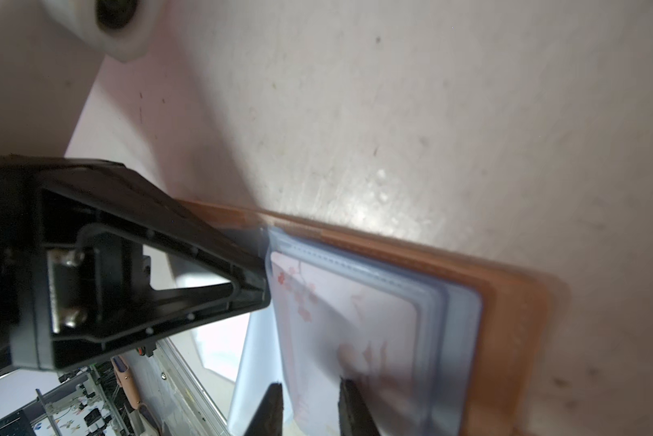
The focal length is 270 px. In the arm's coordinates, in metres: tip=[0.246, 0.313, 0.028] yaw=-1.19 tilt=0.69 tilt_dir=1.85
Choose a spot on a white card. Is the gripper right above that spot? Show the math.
White card: pixel (358, 319)
Going straight down, the gripper lands at: (337, 373)
Gap right in the image ≈ 0.008 m
Gap up in the image ≈ 0.027 m
Image right, in the arm's axes = (cos(yaw), sin(yaw)) = (cos(-1.19), sin(-1.19)) = (0.372, -0.928)
Image up, in the arm's axes = (-sin(yaw), cos(yaw)) = (0.928, 0.372)
Move = gap right × image right + gap up × image up = 0.008 × (0.372, -0.928) + 0.027 × (0.928, 0.372) = (0.028, 0.003) m
Target = tip + move = (0.246, 0.313) + (0.028, 0.003) = (0.274, 0.316) m
Length of the move = √(0.028² + 0.003²) = 0.028 m
Lined up (within 0.02 m)? 0.028 ≥ 0.02, so no
